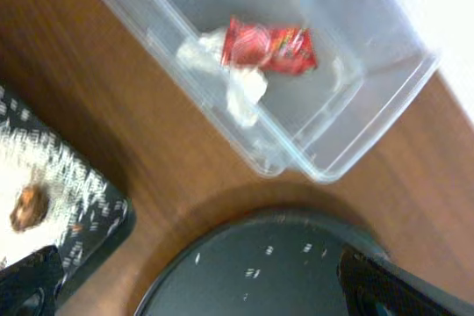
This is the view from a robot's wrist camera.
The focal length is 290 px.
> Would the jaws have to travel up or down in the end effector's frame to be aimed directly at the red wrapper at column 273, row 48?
Up.
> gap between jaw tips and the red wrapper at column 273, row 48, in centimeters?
Roughly 28.2 cm.
